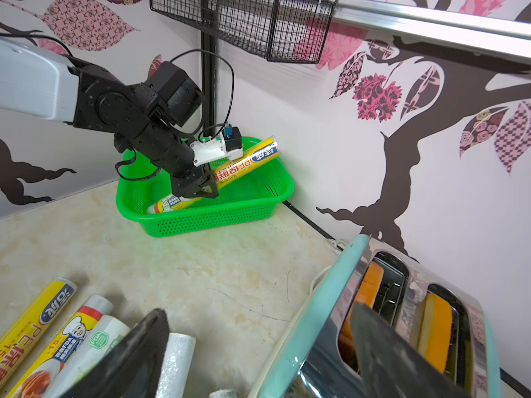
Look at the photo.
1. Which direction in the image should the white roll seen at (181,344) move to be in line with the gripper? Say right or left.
right
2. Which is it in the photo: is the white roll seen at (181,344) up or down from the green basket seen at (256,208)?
down
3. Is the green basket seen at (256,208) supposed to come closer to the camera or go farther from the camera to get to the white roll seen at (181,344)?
closer
